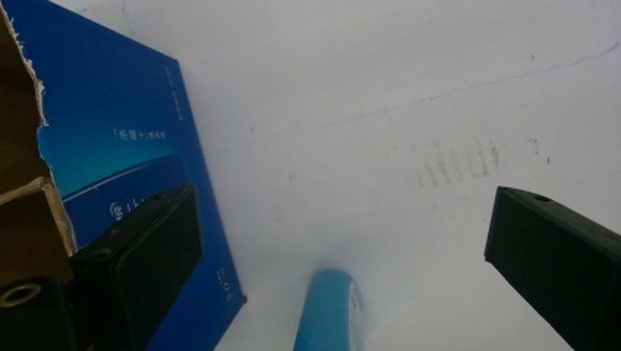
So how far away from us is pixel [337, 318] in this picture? 8.8 inches
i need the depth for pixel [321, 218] 11.5 inches
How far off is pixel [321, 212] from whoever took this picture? 11.5 inches
